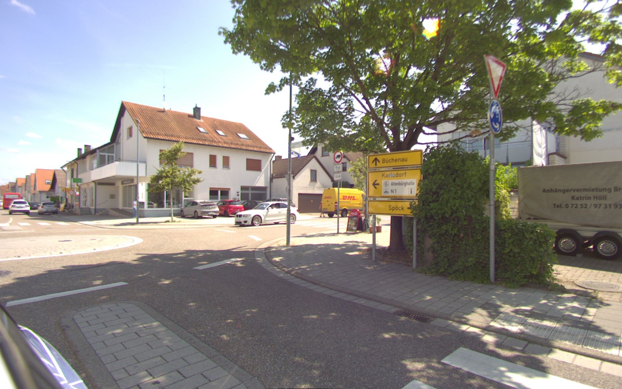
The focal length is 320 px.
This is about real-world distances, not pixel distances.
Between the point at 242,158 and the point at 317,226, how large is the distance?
52.9ft

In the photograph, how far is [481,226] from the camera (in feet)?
21.2

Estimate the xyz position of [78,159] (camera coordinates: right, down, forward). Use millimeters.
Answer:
(-26752, -3803, 37925)

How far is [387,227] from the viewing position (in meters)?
19.8

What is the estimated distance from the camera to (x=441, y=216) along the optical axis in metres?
6.51

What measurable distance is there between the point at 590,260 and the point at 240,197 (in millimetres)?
29146

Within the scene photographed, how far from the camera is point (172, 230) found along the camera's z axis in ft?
59.3

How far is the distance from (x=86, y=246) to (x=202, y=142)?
21.9 meters

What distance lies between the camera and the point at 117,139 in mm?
35083

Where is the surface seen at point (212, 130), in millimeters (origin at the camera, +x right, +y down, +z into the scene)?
(-10278, -6700, 35333)

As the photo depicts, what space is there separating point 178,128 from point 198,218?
11.0 metres

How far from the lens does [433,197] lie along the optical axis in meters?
6.51

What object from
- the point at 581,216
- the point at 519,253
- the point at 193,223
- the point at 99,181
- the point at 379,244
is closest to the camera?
the point at 519,253

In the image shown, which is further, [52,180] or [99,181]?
[52,180]

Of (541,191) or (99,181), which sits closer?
(541,191)

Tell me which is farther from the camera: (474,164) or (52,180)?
(52,180)

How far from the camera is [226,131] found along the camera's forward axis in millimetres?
37041

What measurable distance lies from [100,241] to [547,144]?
1966 cm

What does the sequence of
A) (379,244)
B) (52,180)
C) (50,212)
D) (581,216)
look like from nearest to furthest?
(581,216), (379,244), (50,212), (52,180)

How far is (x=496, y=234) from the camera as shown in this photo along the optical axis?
6.22 m

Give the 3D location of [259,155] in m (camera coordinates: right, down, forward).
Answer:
(-5.12, -3.97, 35.07)

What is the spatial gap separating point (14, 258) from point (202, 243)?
5082 millimetres

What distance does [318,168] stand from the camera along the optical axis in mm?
35960
